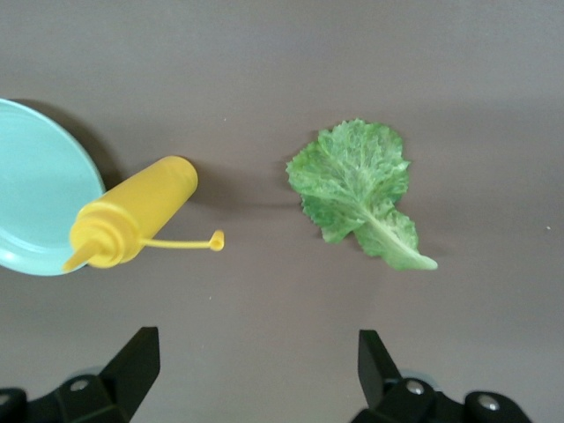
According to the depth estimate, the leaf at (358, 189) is 328 millimeters from the camera.
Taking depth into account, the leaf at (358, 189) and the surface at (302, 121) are 85 millimeters apart.
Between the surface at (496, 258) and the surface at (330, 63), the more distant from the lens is the surface at (496, 258).
